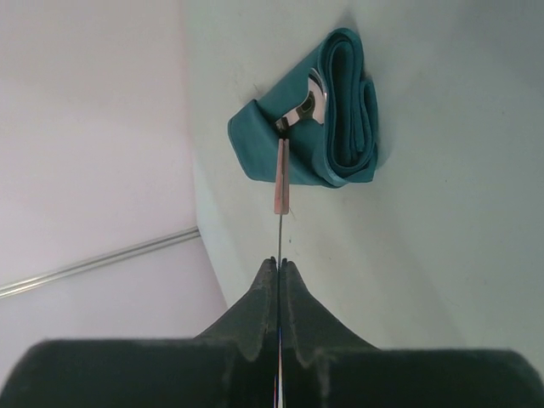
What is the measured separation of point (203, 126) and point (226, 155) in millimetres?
136

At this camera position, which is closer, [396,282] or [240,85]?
[396,282]

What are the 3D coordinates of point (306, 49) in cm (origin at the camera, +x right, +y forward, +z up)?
(2.8, 29.4, 12.4)

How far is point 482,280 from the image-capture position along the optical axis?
19.6 centimetres

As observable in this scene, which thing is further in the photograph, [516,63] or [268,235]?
[268,235]

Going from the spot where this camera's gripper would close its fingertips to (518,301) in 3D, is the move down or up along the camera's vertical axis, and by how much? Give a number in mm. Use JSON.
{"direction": "down", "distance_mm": 32}

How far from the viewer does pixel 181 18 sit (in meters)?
0.655

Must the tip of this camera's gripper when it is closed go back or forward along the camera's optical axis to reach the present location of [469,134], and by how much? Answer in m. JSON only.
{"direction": "forward", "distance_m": 0.026}

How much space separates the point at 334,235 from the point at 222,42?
0.993ft

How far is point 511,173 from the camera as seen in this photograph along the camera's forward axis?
16.1 cm

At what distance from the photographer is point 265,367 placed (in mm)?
50

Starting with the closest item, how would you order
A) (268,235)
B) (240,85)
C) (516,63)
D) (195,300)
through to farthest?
(516,63) < (240,85) < (268,235) < (195,300)

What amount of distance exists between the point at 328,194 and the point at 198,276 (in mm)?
975

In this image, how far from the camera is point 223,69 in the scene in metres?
0.511

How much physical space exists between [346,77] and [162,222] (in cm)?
110.8

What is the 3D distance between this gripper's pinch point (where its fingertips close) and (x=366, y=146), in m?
0.114

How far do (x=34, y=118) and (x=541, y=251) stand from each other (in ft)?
2.739

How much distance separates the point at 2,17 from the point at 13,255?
30.16 inches

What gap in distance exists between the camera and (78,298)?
3.758 feet

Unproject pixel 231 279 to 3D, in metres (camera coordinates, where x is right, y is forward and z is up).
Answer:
(-0.112, 1.033, -0.211)

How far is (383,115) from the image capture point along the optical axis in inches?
9.09

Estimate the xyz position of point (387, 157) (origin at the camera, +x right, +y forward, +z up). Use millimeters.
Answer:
(77, 240, 31)

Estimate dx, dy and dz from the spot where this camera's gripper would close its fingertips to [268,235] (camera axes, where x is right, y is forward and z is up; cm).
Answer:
(-0.9, 41.0, -3.2)

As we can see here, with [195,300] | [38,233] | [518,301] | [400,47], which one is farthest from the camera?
[195,300]

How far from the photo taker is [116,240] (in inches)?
48.47

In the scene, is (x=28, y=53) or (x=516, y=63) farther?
(x=28, y=53)

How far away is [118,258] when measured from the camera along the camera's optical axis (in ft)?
3.999
